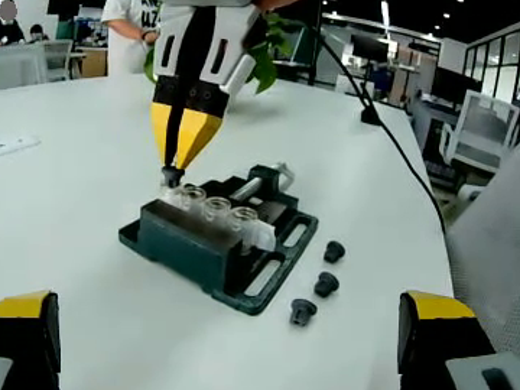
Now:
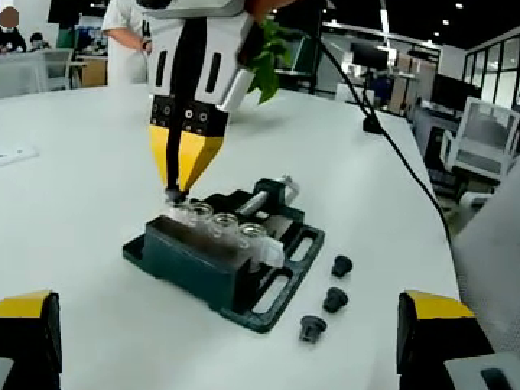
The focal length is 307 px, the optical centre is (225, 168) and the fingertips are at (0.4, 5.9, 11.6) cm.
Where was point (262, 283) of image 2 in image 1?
[254, 267]
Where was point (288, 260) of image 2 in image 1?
[280, 245]
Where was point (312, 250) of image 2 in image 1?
[305, 236]
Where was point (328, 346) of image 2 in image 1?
[319, 329]
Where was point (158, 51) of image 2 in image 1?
[165, 35]
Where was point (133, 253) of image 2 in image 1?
[129, 236]
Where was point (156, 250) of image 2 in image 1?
[151, 233]
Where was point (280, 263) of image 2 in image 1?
[272, 247]
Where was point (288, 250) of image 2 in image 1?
[280, 235]
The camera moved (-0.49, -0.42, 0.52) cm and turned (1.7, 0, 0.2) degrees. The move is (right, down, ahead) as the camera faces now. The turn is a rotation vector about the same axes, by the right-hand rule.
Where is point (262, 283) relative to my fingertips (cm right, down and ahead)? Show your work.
Same point in image 1: (254, 267)
Lens distortion: small
Without the rotation = (254, 267) rotated by (-1.7, 0, -0.2) degrees = (255, 277)
Disparity in x = 255 − 262 = -7 px, too small to triangulate
Depth by eye ≈ 23.0 cm
Right of the camera ≈ 2.9 cm
Down from the camera ≈ 9.1 cm
From the fingertips = (right, down, depth) − fingertips = (2.9, 9.1, 23.0) − (0.4, 5.9, 11.6) = (2.5, 3.2, 11.4) cm
Between the fingers? no
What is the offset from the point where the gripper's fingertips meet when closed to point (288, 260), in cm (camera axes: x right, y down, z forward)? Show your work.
Same point in image 1: (280, 245)
Lens distortion: small
Without the rotation = (280, 245) rotated by (-1.7, 0, -0.2) degrees = (281, 255)
Disparity in x = 281 − 288 = -7 px, too small to triangulate
Depth by eye ≈ 25.8 cm
Right of the camera ≈ 5.5 cm
Down from the camera ≈ 8.1 cm
From the fingertips = (right, down, depth) − fingertips = (5.5, 8.1, 25.8) − (0.4, 5.9, 11.6) = (5.1, 2.2, 14.2) cm
Between the fingers? no
